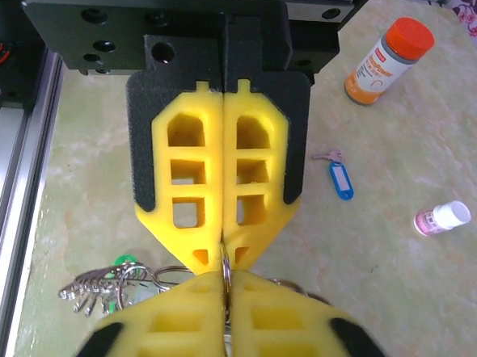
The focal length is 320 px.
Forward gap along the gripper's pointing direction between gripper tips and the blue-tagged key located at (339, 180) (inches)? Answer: ~10.2 in
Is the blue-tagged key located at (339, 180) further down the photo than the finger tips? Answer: no
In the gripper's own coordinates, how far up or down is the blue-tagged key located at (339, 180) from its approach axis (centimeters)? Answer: down 10.1 cm
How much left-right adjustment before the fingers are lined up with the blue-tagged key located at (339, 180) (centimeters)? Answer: right 13.9 cm
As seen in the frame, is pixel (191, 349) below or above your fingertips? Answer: below
